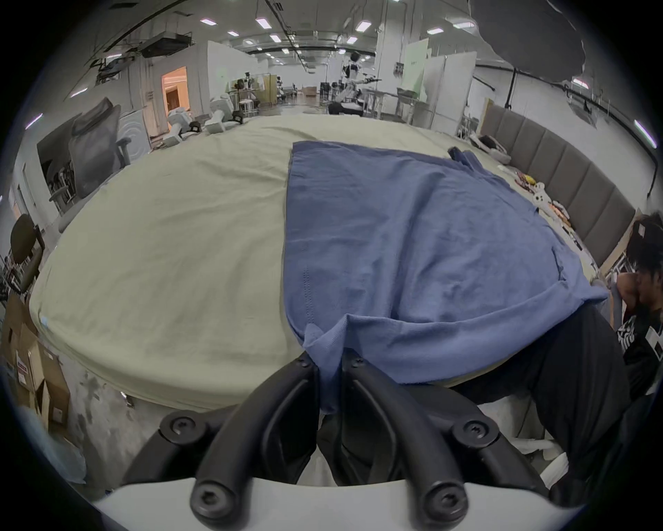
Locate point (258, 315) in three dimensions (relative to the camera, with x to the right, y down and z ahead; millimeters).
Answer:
(-51, 34, 130)

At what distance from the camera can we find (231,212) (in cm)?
20.5

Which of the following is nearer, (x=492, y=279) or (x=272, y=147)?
(x=492, y=279)

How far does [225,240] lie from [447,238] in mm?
239

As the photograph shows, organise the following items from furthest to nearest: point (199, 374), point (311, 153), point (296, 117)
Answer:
point (296, 117) > point (311, 153) > point (199, 374)

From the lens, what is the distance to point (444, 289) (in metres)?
0.15

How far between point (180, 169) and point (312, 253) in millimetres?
412

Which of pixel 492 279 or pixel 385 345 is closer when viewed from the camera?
pixel 385 345

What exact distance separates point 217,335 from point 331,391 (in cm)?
8.6

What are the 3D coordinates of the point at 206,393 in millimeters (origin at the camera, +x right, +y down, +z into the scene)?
(-79, 80, 90)

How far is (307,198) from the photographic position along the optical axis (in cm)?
22.5

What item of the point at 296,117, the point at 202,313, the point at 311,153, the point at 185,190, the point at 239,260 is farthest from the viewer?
the point at 296,117

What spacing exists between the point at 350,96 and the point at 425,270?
4582 millimetres

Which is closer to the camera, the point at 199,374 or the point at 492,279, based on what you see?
the point at 199,374

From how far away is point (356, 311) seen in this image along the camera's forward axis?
0.13 meters

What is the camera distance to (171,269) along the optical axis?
0.15 m

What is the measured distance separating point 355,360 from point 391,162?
1.217 ft

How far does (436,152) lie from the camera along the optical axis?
19.28 inches

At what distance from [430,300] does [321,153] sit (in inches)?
12.67

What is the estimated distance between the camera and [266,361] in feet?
0.36

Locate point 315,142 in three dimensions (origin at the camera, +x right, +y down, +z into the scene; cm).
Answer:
(-3.4, -26.0, 35.8)

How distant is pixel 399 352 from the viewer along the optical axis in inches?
4.33

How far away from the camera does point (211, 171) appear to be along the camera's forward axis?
0.29m
